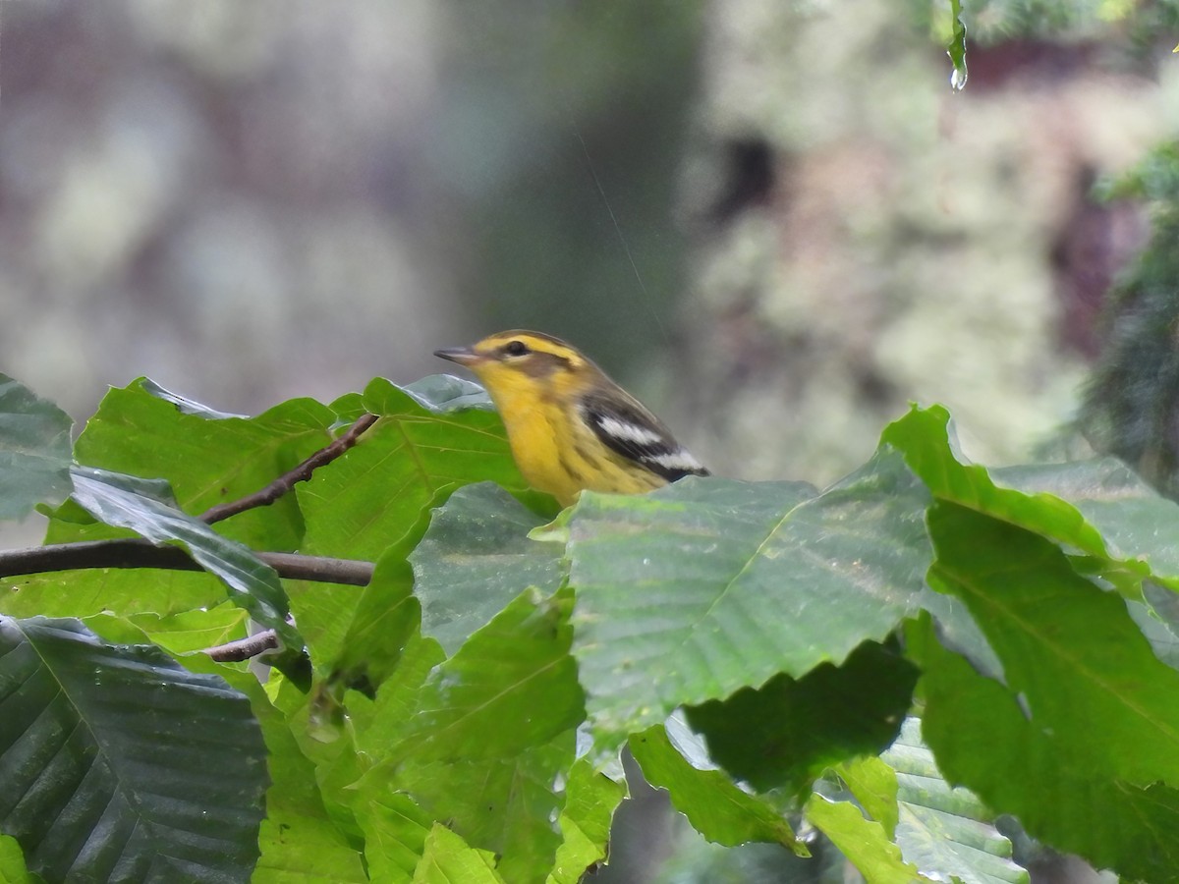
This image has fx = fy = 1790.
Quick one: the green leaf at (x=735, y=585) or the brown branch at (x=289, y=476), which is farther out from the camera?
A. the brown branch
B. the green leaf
A
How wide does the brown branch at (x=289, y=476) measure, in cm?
0.5 cm
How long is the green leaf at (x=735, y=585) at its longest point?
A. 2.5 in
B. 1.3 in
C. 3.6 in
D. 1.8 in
C
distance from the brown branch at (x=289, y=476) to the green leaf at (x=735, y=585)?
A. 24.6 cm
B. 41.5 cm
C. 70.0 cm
A
